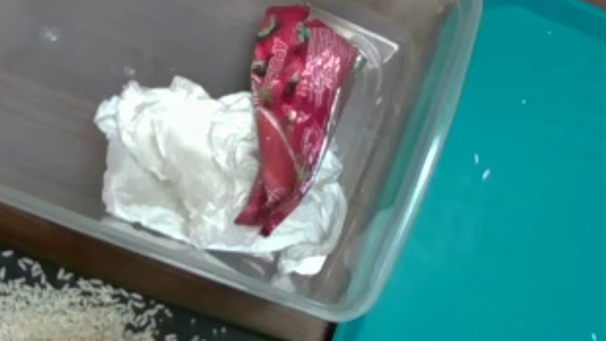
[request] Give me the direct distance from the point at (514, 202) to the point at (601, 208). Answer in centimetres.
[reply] 6.1
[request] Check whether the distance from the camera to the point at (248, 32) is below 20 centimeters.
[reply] Nope.
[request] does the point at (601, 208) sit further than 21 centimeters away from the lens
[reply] Yep.
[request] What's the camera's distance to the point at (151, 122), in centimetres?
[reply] 34.2
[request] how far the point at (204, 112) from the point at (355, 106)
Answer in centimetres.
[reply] 10.1
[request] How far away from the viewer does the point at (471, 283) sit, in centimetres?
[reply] 39.9
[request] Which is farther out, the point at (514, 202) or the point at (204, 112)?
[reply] point at (514, 202)
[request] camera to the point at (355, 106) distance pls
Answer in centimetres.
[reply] 40.2
